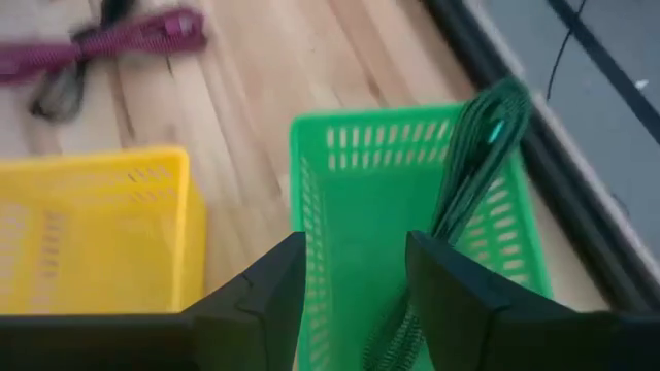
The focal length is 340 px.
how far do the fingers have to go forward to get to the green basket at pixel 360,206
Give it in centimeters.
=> Approx. 10.4 centimeters
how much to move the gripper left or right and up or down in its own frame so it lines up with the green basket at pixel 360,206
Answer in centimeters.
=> 1.1 centimeters right and 3.3 centimeters down
